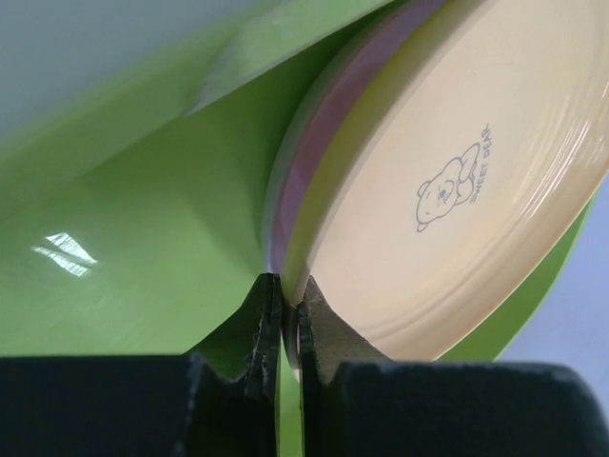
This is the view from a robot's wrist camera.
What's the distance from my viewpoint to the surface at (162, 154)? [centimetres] about 15.2 cm
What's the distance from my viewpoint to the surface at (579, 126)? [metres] about 0.192 m
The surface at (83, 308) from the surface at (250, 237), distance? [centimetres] about 7.8 cm
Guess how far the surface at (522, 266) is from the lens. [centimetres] about 22.5 cm
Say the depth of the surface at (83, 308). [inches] about 6.2 in
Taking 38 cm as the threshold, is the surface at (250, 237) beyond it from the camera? no
